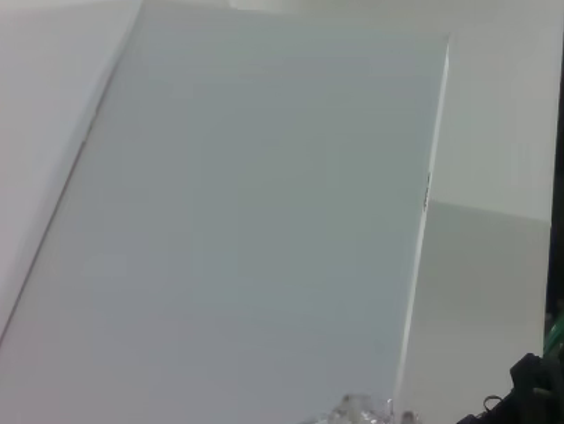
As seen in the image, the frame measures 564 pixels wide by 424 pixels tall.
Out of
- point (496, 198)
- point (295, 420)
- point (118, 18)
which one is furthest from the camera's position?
point (496, 198)

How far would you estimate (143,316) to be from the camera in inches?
34.02

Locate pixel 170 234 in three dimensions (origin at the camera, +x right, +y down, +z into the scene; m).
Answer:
(-0.118, 0.023, 0.906)

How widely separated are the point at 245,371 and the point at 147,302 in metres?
0.124

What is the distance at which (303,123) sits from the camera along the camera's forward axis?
97.0cm

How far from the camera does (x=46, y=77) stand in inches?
33.57

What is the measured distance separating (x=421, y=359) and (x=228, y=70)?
46.78 inches

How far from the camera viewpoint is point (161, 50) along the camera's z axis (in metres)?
1.028

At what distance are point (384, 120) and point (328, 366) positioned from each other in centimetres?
29.9

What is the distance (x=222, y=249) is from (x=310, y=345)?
139 millimetres

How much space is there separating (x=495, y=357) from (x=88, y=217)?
52.70 inches

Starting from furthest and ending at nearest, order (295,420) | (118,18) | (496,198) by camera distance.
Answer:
1. (496,198)
2. (118,18)
3. (295,420)

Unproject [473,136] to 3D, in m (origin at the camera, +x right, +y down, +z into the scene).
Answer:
(0.523, -0.205, 2.291)

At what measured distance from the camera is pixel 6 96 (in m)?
0.781

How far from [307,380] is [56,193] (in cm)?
33.6

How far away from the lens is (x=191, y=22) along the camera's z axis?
3.447 feet

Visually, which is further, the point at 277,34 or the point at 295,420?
the point at 277,34

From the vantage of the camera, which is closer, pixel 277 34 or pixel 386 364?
pixel 386 364

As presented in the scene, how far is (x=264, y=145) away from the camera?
95.7 cm

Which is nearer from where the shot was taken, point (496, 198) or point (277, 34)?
point (277, 34)

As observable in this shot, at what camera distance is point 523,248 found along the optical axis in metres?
2.132

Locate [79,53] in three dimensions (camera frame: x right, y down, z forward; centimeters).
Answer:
(-21.8, -17.2, 92.1)

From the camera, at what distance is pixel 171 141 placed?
3.156ft
